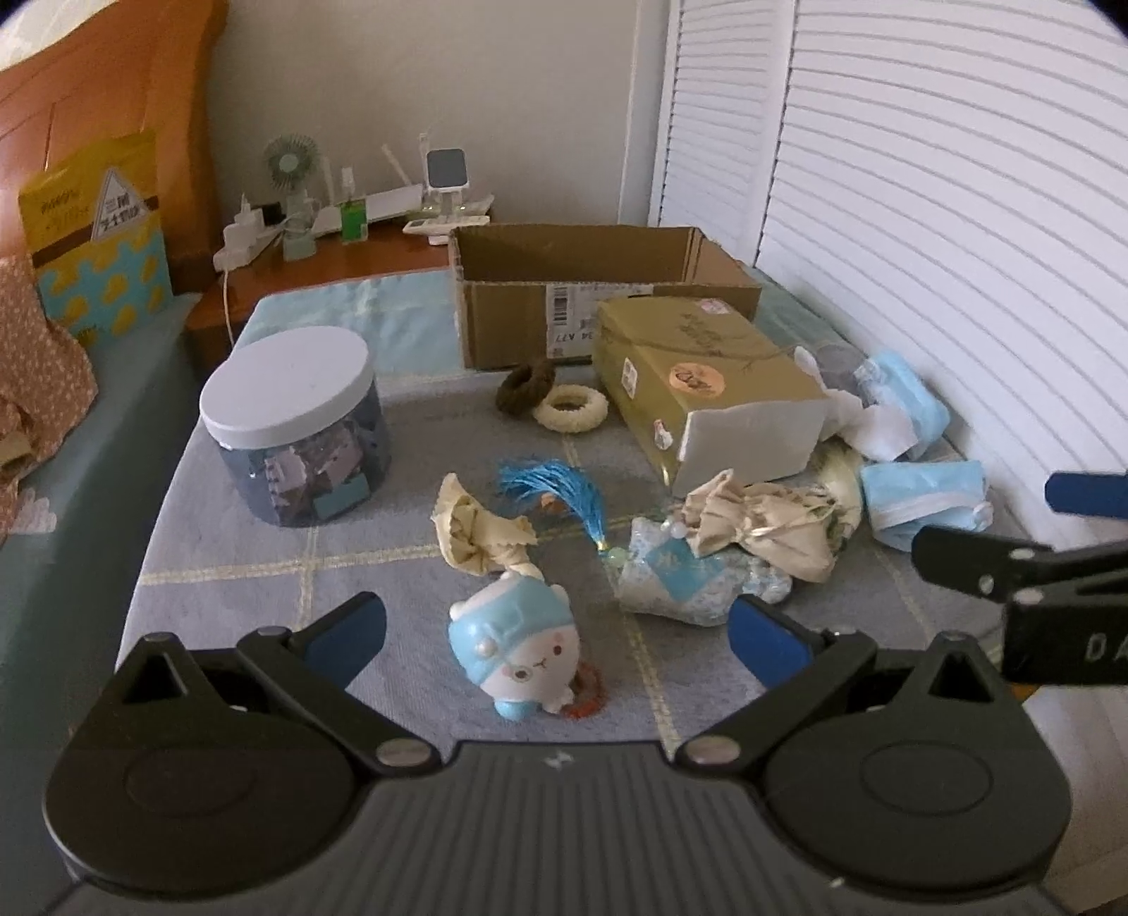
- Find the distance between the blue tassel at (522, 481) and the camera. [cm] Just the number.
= 27.3
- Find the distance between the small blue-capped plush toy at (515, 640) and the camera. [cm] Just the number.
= 17.1
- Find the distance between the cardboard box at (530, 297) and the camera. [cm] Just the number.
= 33.1
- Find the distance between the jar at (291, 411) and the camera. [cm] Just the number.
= 21.8
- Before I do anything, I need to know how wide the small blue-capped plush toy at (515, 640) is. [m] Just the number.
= 0.044
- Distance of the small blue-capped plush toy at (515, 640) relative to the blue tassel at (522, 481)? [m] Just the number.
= 0.114
